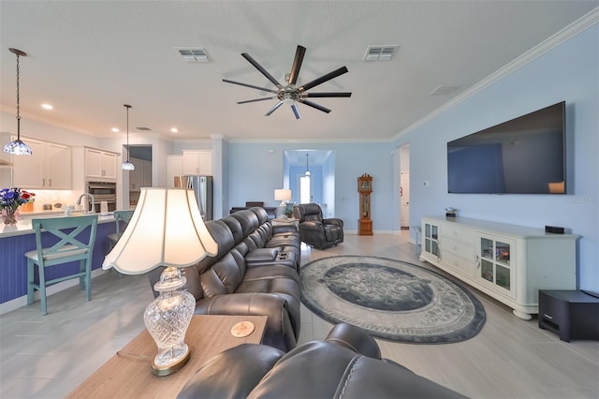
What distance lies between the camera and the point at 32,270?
89.8 inches

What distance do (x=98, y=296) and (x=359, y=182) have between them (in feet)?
18.4

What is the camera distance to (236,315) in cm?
117

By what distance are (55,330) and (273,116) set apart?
4.10 meters

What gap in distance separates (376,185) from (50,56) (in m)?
6.46

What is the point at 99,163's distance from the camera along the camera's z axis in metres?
4.95

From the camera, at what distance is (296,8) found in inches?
71.7

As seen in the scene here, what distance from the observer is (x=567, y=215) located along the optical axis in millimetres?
2092

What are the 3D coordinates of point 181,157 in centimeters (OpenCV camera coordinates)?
(-327, -115, 581)

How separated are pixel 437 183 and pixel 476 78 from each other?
6.04ft

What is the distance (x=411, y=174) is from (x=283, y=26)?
14.2 feet

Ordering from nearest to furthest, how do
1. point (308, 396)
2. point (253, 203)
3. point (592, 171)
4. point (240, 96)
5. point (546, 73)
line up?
point (308, 396) < point (592, 171) < point (546, 73) < point (240, 96) < point (253, 203)

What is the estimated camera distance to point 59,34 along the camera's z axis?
2105mm

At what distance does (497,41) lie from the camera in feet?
7.19

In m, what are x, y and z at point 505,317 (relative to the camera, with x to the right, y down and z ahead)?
(2.02, 1.16, 2.06)

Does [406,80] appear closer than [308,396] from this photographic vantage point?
No

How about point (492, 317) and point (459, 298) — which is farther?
point (459, 298)

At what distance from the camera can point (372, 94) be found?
3.31m

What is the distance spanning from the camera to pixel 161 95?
3.39m

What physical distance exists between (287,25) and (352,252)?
3669mm

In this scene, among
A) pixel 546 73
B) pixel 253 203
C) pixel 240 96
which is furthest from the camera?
pixel 253 203

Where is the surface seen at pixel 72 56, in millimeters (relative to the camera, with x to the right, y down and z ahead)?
(-2655, -1670, 2459)

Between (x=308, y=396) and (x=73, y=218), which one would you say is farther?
(x=73, y=218)
